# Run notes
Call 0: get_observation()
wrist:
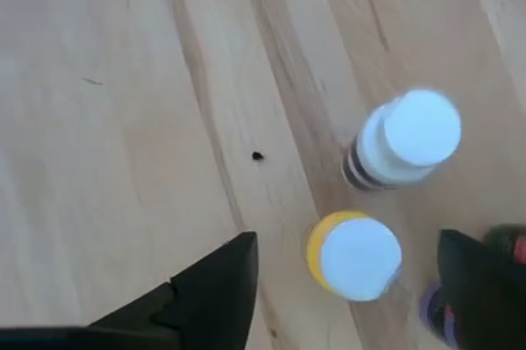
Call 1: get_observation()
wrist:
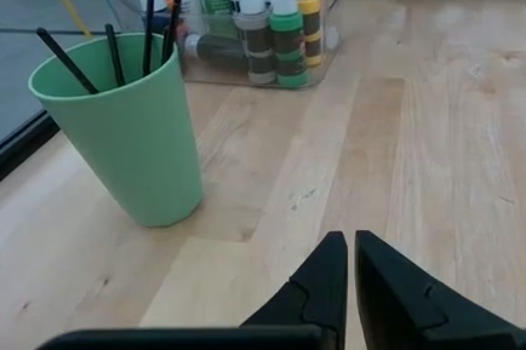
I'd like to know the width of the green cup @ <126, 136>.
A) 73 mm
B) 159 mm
A
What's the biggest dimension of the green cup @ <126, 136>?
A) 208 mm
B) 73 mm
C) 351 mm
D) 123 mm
D
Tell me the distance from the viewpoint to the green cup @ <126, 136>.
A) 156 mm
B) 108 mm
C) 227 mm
C
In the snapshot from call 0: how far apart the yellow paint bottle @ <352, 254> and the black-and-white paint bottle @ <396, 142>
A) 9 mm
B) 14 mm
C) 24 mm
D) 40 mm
D
